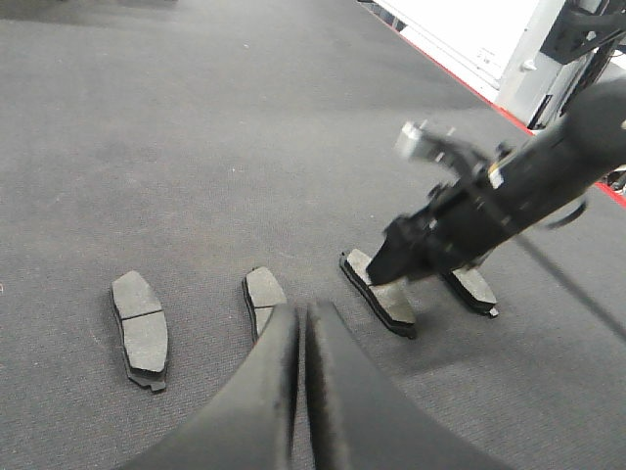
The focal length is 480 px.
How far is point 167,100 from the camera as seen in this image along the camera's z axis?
0.686m

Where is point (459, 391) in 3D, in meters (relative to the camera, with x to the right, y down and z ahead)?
(0.137, 0.154, 0.421)

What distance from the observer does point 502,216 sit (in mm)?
374

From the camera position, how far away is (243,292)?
1.460ft

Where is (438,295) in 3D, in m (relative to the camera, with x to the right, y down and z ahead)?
(0.144, 0.085, 0.507)

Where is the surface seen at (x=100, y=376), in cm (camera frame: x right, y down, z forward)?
(-14.6, 11.8, 35.3)

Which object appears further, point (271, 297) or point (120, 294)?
point (271, 297)

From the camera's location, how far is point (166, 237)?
1.561 feet

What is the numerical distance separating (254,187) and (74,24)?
1.585 feet

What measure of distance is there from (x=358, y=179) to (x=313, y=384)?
0.564 meters

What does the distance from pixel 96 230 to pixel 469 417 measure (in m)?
0.371

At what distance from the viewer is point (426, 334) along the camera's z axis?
1.514 ft

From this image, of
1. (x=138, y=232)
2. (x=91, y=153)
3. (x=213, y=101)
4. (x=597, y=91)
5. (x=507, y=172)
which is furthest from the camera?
(x=213, y=101)

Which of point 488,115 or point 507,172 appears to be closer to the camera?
point 507,172

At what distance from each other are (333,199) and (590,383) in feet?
1.065

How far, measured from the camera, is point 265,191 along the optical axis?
57.3 centimetres

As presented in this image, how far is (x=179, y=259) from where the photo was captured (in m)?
0.457

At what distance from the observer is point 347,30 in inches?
44.55

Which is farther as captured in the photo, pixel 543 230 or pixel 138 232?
pixel 543 230

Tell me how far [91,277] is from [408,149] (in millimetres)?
287

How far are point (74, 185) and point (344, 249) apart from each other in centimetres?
29.0

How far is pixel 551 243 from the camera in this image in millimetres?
635

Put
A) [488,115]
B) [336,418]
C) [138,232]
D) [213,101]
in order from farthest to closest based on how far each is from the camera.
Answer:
[488,115] > [213,101] > [138,232] > [336,418]
